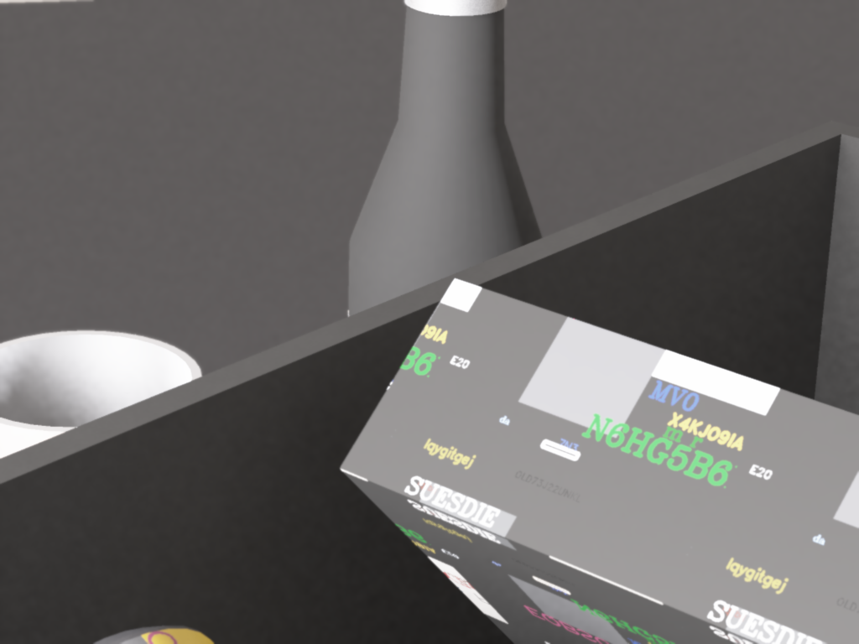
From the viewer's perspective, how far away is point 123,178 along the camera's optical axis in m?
3.944

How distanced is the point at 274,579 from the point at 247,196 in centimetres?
333.6

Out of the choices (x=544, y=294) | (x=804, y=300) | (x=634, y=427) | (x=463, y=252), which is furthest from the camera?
(x=804, y=300)

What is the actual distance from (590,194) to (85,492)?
3461 millimetres

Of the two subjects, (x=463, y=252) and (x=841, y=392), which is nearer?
(x=463, y=252)

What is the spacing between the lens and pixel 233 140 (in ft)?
13.613

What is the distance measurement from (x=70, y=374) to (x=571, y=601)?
24.7 centimetres

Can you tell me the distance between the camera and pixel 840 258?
0.732m

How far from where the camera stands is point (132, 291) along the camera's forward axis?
3.472 m

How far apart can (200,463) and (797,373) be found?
0.271m

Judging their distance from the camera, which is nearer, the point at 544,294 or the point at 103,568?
the point at 103,568

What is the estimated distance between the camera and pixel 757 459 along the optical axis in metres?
0.470

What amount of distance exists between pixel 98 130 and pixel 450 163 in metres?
3.564

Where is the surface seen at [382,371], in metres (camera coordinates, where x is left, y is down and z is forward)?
(0.012, 0.012, 0.572)

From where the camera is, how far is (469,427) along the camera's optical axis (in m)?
0.505

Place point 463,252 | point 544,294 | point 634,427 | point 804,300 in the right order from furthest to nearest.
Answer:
point 804,300, point 463,252, point 544,294, point 634,427

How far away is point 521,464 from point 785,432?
0.058m

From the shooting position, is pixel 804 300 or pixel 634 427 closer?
pixel 634 427

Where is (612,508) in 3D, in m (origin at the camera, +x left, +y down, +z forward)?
(-0.038, 0.039, 0.479)

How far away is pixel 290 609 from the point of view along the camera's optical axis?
570mm

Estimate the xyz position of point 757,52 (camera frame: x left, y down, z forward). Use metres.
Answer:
(-0.678, -0.556, 4.780)

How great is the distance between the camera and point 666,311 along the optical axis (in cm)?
66.8

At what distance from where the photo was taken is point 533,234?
0.699 metres
